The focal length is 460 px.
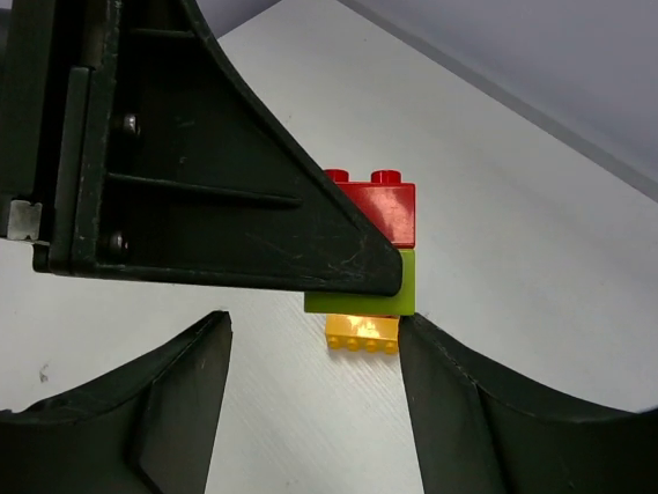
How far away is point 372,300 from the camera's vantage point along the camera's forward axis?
0.127m

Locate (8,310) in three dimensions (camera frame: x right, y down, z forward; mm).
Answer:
(-324, 64, 444)

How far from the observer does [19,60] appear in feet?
0.340

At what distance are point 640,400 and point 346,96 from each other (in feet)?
1.396

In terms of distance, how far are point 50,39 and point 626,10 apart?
482mm

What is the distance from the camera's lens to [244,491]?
1.148 feet

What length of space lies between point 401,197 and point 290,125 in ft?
1.424

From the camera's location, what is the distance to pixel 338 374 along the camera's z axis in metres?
0.391

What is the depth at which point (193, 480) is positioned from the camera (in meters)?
0.106

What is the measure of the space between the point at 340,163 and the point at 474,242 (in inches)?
6.55

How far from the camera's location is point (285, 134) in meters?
0.119

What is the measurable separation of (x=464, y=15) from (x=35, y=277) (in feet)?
1.865

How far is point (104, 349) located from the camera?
0.416 meters

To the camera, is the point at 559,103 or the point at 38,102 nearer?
the point at 38,102

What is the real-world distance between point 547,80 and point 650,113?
11.0cm

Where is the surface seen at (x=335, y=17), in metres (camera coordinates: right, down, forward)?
(0.009, -0.317, 0.635)

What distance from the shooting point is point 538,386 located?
8.5cm

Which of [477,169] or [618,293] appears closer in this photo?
[618,293]

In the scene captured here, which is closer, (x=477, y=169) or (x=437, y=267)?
(x=437, y=267)

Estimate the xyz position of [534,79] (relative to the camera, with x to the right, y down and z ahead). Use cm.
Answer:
(23.4, -19.1, 52.8)

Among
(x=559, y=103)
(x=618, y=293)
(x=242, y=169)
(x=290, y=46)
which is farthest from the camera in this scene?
(x=290, y=46)

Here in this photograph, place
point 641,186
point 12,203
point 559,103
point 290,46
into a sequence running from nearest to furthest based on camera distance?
point 12,203, point 641,186, point 559,103, point 290,46

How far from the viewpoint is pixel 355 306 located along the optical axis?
0.417ft
